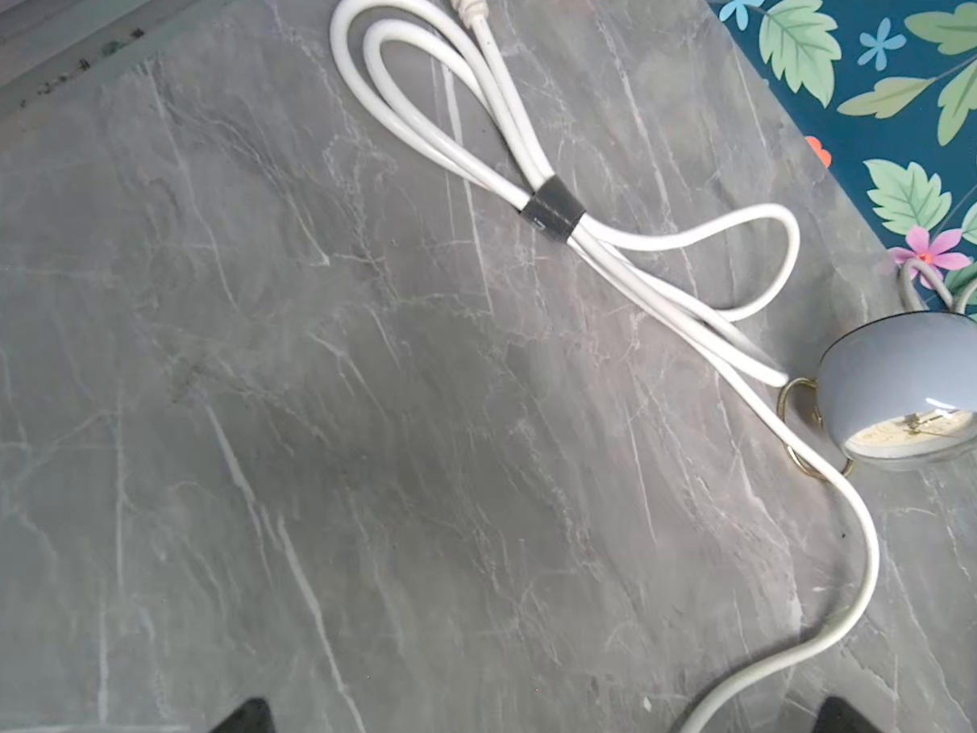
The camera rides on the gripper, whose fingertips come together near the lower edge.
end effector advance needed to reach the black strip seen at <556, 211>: 7.9 inches
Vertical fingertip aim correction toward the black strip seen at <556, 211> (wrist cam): up
